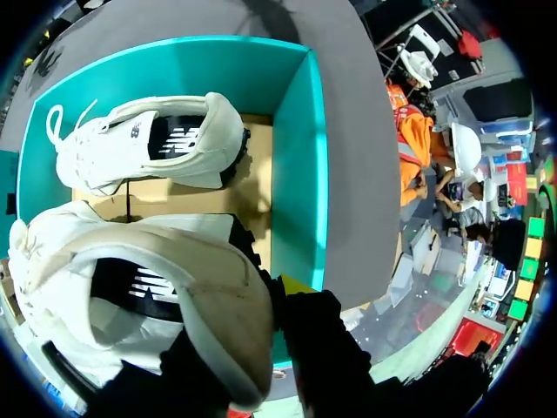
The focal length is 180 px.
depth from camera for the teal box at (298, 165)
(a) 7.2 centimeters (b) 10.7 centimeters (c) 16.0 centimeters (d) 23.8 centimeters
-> c
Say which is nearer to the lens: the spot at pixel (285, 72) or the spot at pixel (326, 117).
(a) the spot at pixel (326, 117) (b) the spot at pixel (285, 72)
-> b
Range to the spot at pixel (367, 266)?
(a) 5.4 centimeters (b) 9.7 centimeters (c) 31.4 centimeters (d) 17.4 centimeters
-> c
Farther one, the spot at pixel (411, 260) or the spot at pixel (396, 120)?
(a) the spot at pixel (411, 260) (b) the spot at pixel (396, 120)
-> a
